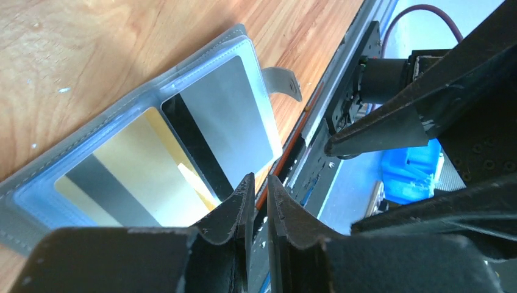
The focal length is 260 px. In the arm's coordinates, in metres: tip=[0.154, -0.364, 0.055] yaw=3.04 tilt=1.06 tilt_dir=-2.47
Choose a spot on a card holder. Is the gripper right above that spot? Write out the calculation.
Card holder: at (146, 169)
Where the gripper would land: (260, 179)
Gap right in the picture: about -0.046 m
Gap up in the picture: about 0.009 m
Picture right, in the arm's axes = (cos(yaw), sin(yaw)) = (cos(3.04), sin(3.04)) = (-0.995, 0.101)
Picture up, in the arm's axes = (-sin(yaw), cos(yaw)) = (-0.101, -0.995)
Move = gap right * picture right + gap up * picture up = -0.046 * (-0.995, 0.101) + 0.009 * (-0.101, -0.995) = (0.045, -0.014) m
Goal = tip + move = (0.154, -0.364) + (0.045, -0.014) = (0.199, -0.378) m
Distance to move = sqrt(0.045^2 + (-0.014)^2) = 0.047 m
Lined up (within 0.02 m)? 0.047 >= 0.02, so no
